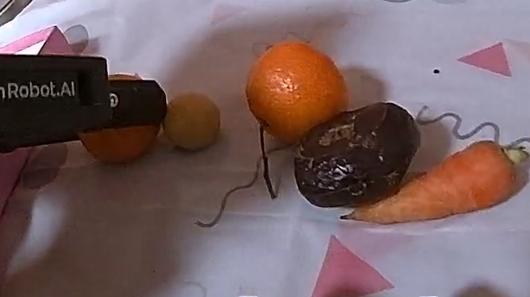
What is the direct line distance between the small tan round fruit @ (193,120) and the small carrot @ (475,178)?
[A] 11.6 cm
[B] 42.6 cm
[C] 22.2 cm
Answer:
[A] 11.6 cm
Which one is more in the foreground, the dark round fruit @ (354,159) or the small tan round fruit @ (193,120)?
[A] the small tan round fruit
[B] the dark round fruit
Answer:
[B] the dark round fruit
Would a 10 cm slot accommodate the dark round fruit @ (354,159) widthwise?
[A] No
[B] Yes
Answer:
[B] Yes
